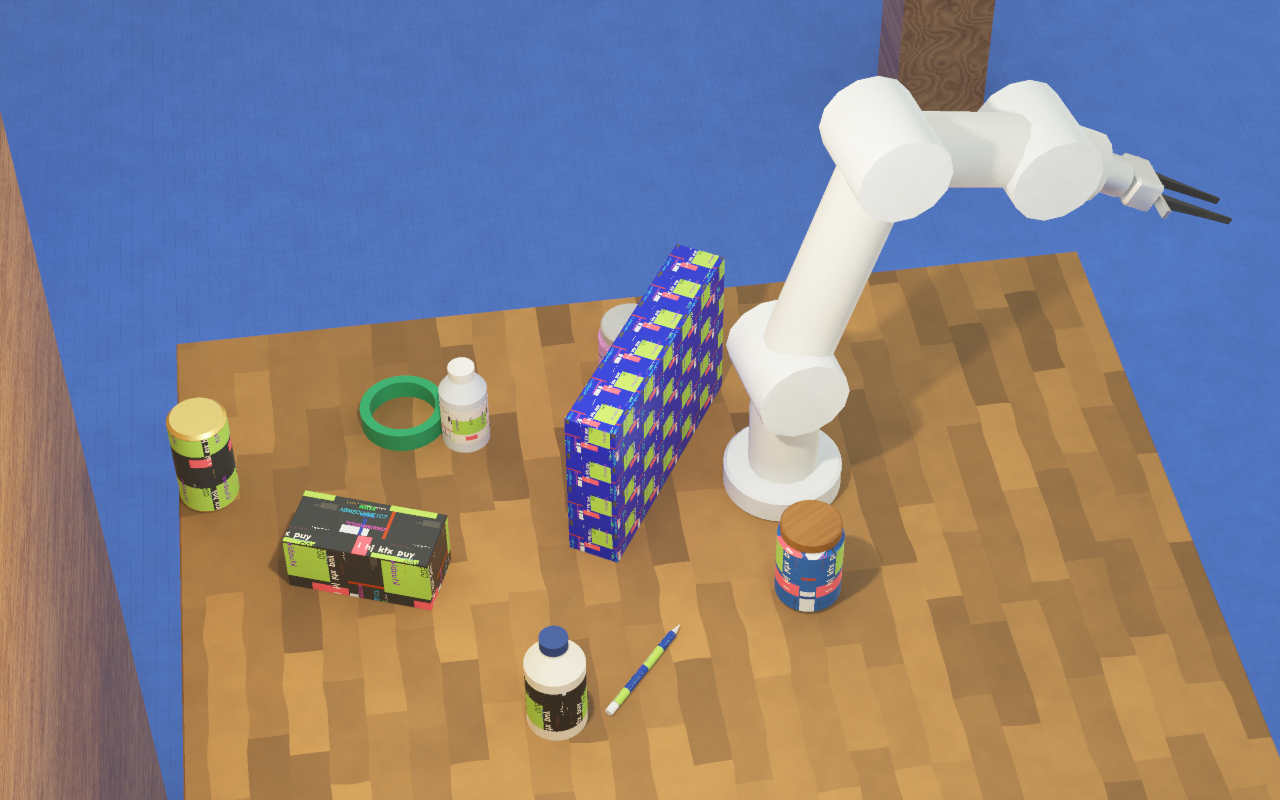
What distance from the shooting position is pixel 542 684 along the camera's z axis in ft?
8.082

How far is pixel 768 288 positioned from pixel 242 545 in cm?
72.3

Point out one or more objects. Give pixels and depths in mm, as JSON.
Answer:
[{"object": "bottle", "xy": [555, 685], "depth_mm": 2462}, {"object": "box", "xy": [367, 550], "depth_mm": 2612}]

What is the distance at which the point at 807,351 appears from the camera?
2590 mm

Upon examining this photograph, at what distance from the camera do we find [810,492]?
8.917 ft

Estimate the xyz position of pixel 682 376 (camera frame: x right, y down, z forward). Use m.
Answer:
(0.047, -0.026, 2.720)

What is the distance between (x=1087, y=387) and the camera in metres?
2.879

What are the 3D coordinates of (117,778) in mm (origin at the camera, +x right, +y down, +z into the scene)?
(-648, 469, 3056)

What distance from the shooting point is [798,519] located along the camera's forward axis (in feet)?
8.494

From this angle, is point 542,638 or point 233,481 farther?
point 233,481

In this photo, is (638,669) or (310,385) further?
(310,385)

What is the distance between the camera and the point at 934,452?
2807 mm

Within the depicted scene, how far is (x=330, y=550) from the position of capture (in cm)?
261.5

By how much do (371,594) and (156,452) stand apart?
1551mm

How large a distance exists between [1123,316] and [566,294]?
981mm

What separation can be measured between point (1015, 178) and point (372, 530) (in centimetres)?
77.1

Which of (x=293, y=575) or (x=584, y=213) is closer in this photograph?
(x=293, y=575)

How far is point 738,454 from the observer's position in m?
2.759
